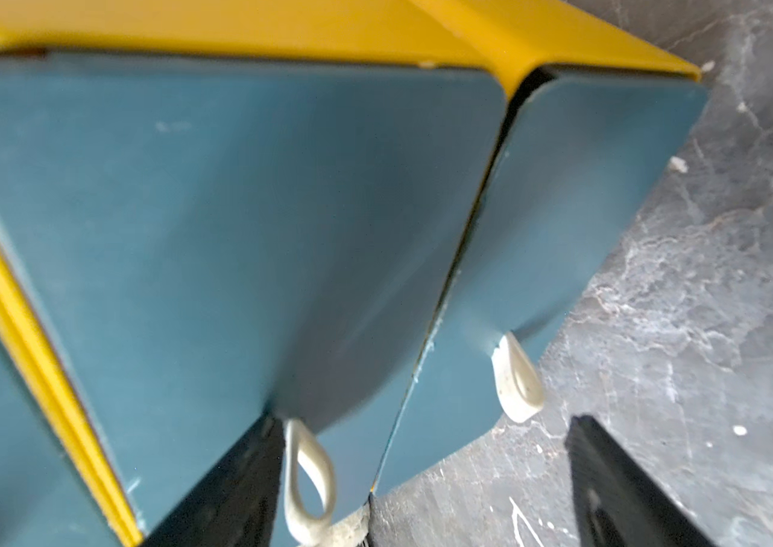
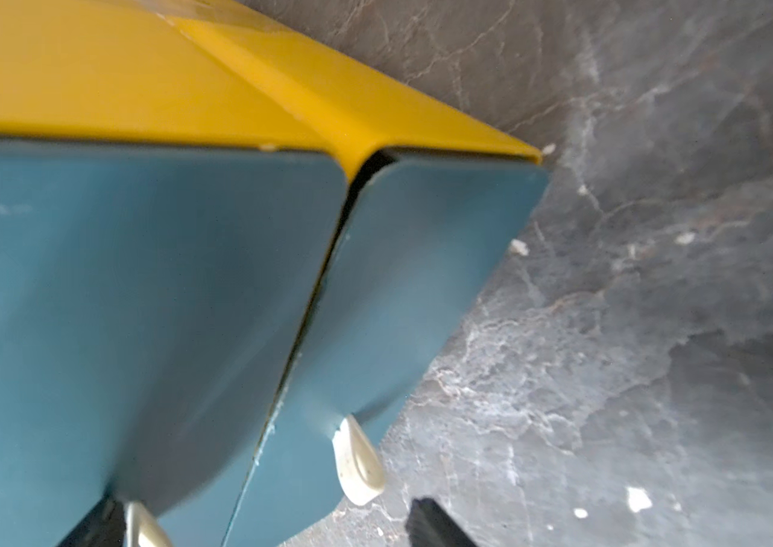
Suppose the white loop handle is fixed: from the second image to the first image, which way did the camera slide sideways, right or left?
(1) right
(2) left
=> 2
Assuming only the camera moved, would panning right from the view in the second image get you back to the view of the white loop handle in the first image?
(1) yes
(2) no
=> 2
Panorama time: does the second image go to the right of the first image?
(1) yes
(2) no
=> 1
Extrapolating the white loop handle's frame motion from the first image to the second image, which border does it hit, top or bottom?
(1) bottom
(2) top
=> 1
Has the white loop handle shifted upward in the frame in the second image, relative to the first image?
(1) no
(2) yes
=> 1
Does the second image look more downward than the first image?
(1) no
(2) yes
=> 1
